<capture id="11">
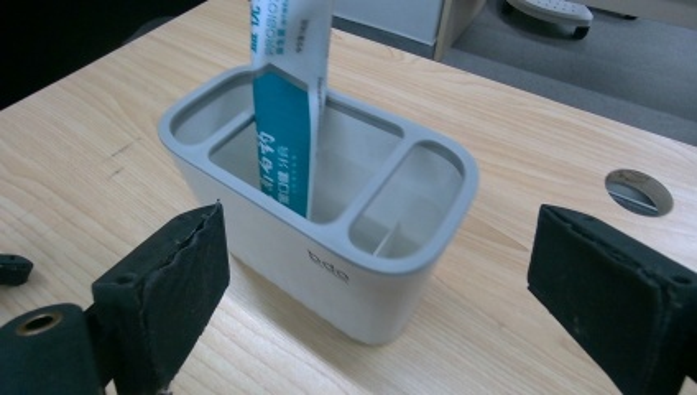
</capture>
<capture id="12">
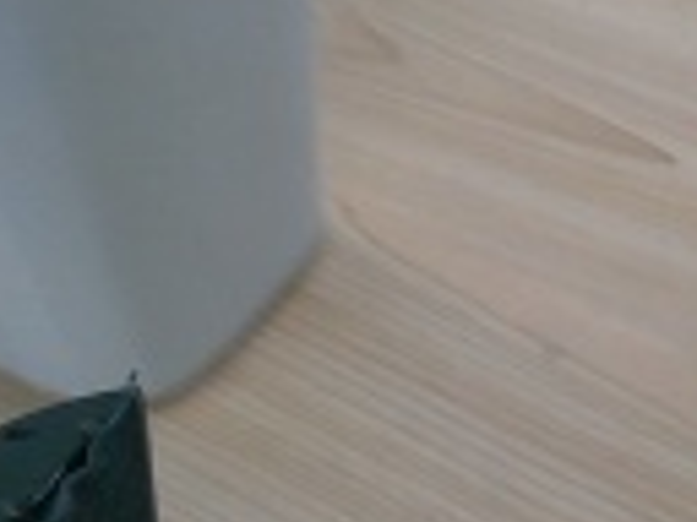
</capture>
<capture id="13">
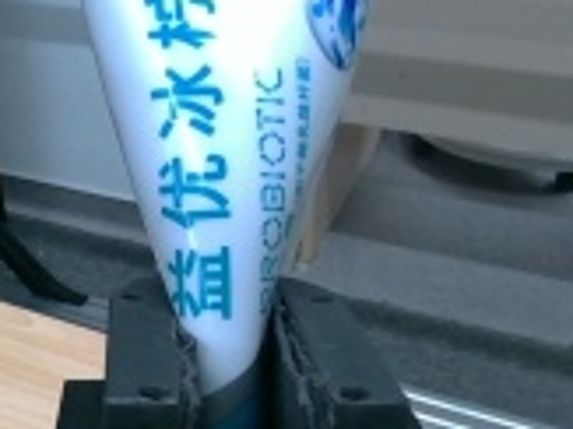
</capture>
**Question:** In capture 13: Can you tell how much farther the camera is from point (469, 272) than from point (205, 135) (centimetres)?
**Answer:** Approx. 149.7 cm

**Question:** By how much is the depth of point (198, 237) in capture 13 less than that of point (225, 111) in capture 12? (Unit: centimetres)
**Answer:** 10.8 cm

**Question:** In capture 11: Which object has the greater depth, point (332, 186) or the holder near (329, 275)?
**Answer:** Point (332, 186)

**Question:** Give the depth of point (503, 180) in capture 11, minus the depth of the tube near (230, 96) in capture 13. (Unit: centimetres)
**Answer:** 21.4 cm

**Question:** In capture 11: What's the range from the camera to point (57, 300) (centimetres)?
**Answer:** Approx. 23.8 cm

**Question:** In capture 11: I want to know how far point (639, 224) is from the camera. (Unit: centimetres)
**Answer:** Approx. 27.1 cm

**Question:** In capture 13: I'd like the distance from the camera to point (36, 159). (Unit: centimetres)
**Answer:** Approx. 159.1 cm

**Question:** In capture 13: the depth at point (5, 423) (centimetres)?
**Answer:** Approx. 43.4 cm

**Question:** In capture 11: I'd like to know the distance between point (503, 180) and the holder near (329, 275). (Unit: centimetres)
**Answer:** Approx. 20.5 cm

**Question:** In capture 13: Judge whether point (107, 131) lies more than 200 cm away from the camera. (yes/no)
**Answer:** No

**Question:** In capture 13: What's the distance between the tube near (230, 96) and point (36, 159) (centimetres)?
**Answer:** Approx. 159.9 cm

